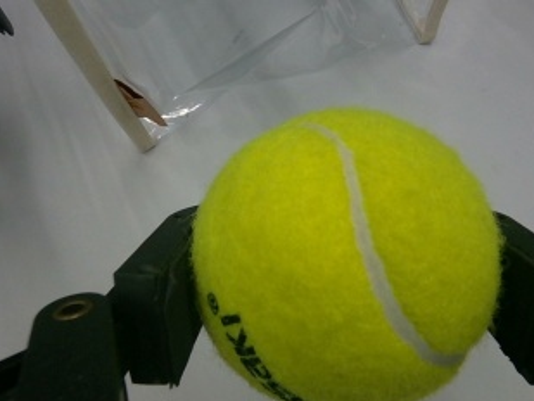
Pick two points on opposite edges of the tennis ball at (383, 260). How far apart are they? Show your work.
Physical size ~ 5.7 cm
Opposite edges: (192, 260), (498, 260)
Apparent size = 498 - 192 = 306 px
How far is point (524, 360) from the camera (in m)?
0.075
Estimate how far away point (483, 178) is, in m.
0.237
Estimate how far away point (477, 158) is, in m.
0.243
